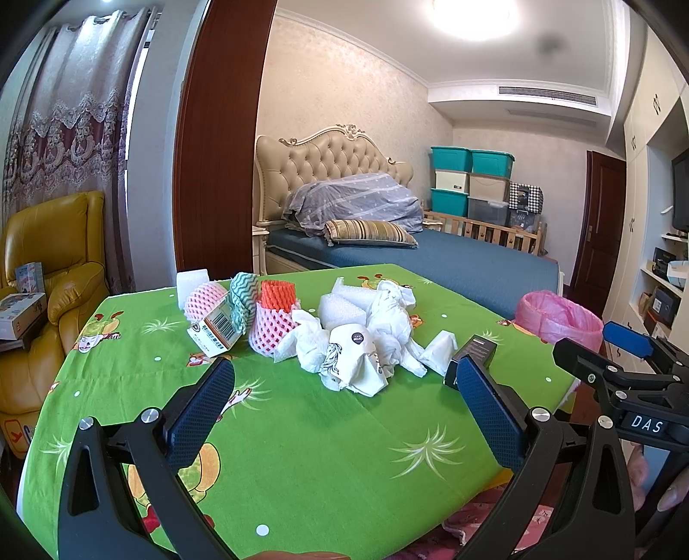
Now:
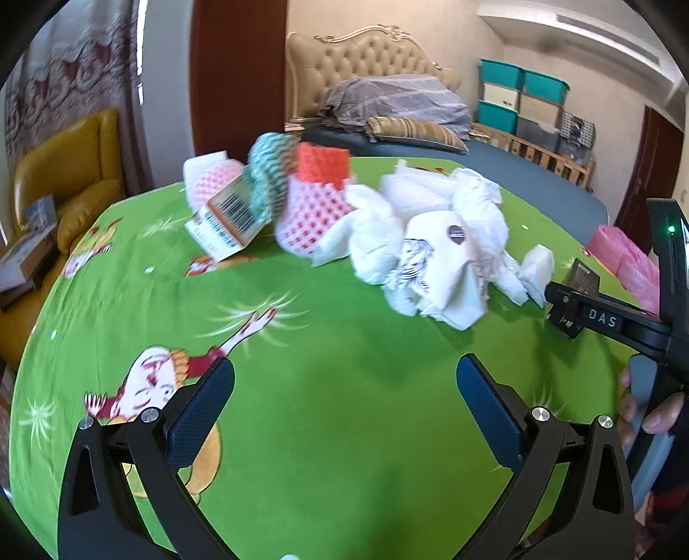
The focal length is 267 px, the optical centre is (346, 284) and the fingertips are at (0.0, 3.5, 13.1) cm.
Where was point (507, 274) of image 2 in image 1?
[407, 357]
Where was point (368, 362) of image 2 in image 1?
[308, 417]
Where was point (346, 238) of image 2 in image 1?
[293, 344]
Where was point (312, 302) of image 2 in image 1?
[274, 384]
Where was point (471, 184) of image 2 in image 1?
[383, 296]
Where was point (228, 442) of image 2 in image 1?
[224, 460]
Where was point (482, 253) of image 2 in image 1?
[386, 346]
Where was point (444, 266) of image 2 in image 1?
[349, 358]
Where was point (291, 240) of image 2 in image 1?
[259, 345]
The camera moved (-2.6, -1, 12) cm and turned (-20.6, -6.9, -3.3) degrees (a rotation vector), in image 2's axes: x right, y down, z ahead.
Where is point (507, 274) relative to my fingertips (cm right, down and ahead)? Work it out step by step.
Match in image 1: (407, 357)
Lens distortion: too large to triangulate
Estimated depth ≈ 20.4 cm
Right of the camera ≈ 14.1 cm
Down from the camera ≈ -0.9 cm
From the fingertips = (right, down, depth) - fingertips = (14.1, -0.9, 20.4) - (0.0, 3.5, 13.1) = (14.1, -4.4, 7.3) cm
Between the fingers? no
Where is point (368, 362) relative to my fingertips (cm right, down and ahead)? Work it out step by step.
Match in image 1: (308, 417)
Lens distortion: too large to triangulate
Estimated depth ≈ 16.4 cm
Right of the camera = (x - centre x) · depth / focal length = (368 - 346) · 16.4 / 267 = 1.4 cm
Down from the camera = (y - centre y) · depth / focal length = (362 - 284) · 16.4 / 267 = 4.8 cm
From the fingertips = (right, down, depth) - fingertips = (1.4, 4.8, 16.4) - (0.0, 3.5, 13.1) = (1.4, 1.3, 3.3) cm
Between the fingers? no
